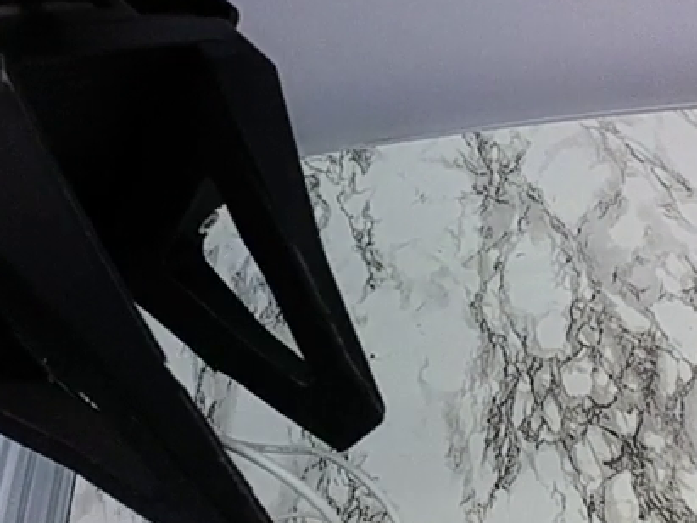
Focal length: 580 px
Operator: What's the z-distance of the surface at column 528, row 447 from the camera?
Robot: about 34.9 cm
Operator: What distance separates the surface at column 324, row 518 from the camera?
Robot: about 34.0 cm
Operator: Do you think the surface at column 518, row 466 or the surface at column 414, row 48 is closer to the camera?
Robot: the surface at column 518, row 466
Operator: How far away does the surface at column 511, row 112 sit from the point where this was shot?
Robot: about 63.3 cm
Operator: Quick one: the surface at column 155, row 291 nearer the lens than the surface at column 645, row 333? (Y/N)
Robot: Y
